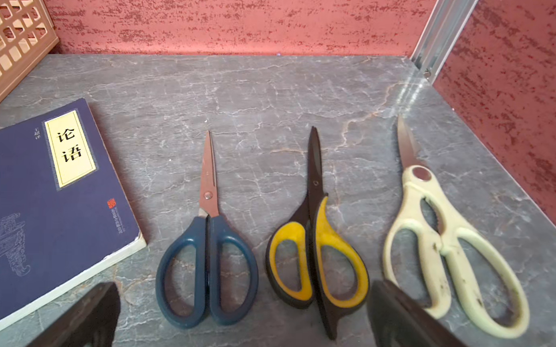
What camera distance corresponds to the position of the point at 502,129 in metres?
0.365

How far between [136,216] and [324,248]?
150 mm

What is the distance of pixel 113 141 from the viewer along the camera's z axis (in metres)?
0.254

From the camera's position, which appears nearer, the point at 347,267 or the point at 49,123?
the point at 347,267

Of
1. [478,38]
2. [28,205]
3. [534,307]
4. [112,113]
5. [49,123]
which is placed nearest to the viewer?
[28,205]

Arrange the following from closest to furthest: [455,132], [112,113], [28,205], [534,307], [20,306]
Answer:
1. [20,306]
2. [28,205]
3. [534,307]
4. [112,113]
5. [455,132]

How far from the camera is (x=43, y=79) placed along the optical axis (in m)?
0.303

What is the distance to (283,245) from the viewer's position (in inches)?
8.44

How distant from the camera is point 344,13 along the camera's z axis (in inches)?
15.71

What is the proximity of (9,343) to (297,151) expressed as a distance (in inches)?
9.77

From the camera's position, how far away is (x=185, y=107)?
0.300 meters

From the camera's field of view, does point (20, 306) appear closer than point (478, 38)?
Yes

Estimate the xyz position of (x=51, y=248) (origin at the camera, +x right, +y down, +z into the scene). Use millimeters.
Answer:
(-160, 50, 174)

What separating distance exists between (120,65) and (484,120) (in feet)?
1.603

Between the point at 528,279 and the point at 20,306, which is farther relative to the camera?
the point at 528,279

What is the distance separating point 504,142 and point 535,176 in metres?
0.048

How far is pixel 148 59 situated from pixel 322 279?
0.343 metres

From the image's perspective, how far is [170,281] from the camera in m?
0.186

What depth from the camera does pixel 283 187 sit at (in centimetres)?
24.7

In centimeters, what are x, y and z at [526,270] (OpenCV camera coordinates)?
(17.5, 6.3, 22.9)

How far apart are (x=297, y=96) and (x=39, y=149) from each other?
28.0cm

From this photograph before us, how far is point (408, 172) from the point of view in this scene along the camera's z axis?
26.0 centimetres

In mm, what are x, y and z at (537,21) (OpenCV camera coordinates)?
(274, -153, 318)
